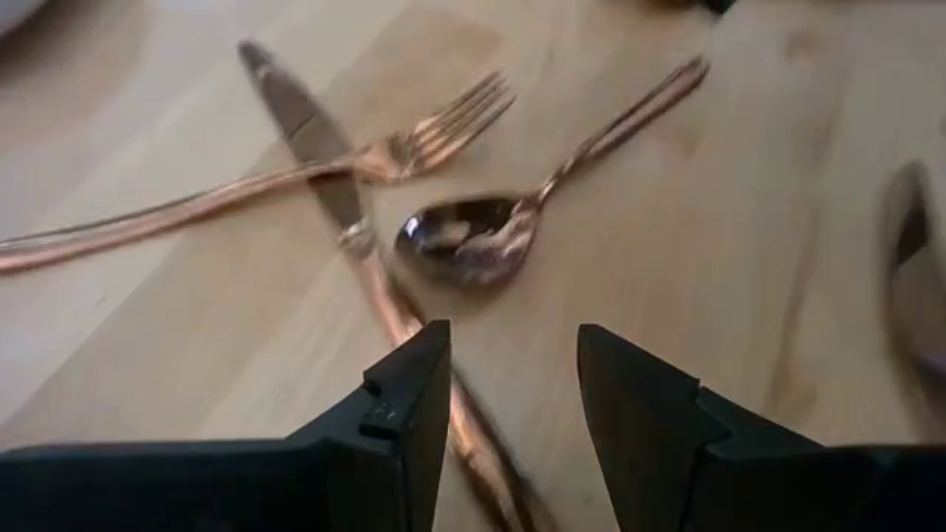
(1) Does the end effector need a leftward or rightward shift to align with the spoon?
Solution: left
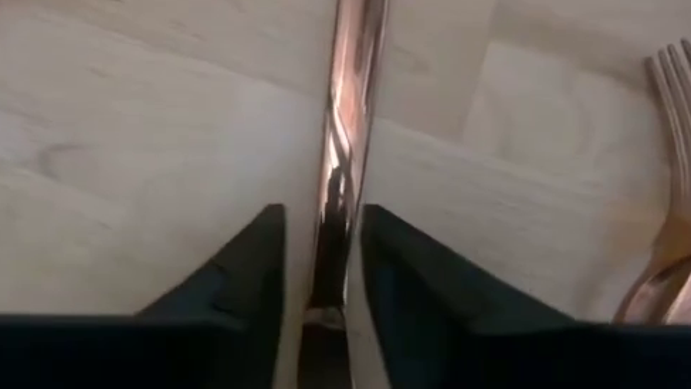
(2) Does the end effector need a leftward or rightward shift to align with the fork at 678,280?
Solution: right
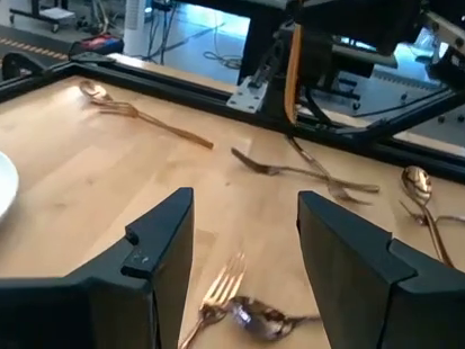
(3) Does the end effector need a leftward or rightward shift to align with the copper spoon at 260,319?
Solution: right
